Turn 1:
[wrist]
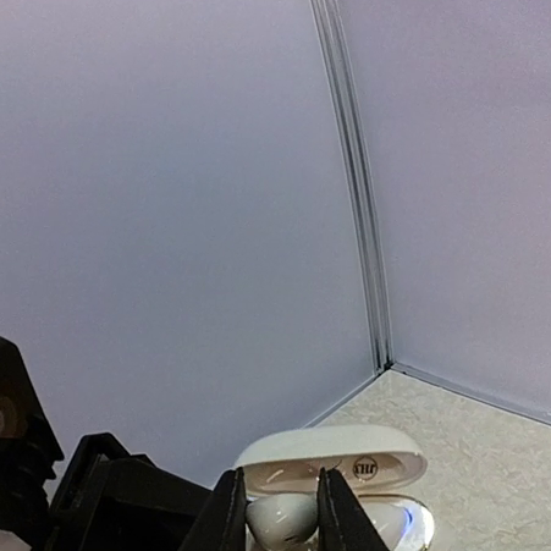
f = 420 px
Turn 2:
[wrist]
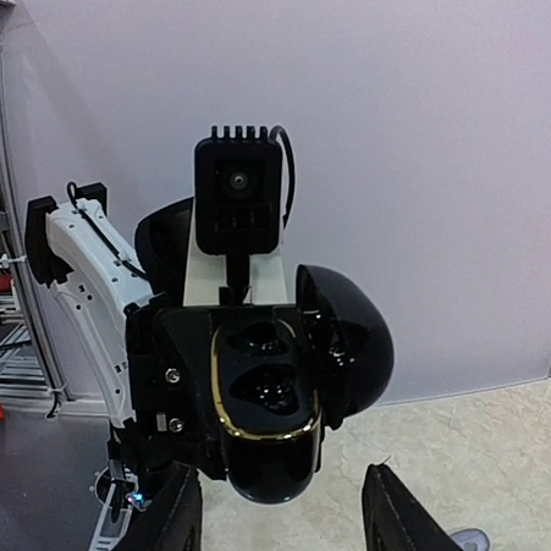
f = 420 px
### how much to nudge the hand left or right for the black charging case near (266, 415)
Left: 0.3 cm.

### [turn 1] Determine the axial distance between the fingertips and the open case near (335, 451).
1.2 cm.

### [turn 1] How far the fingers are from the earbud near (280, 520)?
0.8 cm.

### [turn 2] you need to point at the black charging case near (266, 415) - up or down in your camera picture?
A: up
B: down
A

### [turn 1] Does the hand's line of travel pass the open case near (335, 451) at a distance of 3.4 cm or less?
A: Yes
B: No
A

